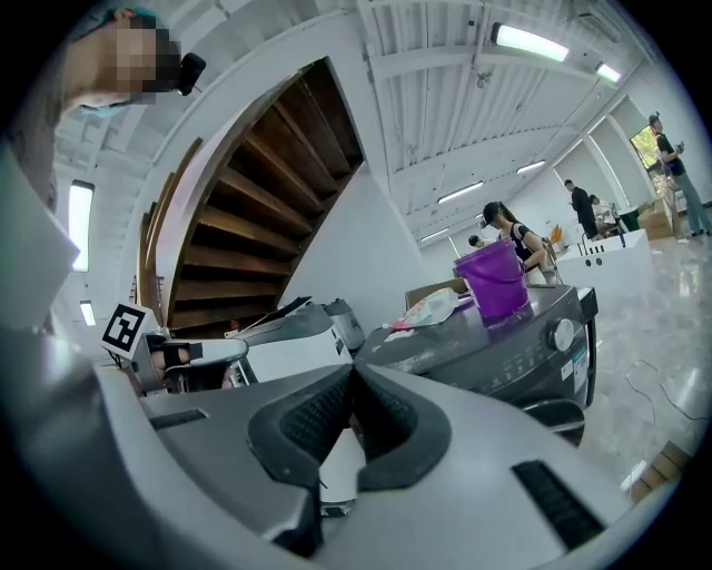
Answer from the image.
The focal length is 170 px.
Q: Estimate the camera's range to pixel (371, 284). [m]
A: It's 1.745 metres away.
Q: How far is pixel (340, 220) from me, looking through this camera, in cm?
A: 180.6 centimetres, roughly.
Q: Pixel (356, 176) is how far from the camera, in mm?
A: Depth: 1800 millimetres.
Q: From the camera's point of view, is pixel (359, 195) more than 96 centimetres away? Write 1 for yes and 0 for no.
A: 1
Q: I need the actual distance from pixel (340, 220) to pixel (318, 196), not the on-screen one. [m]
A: About 0.378 metres apart.
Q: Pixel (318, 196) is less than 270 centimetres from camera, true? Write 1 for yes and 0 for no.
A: 1
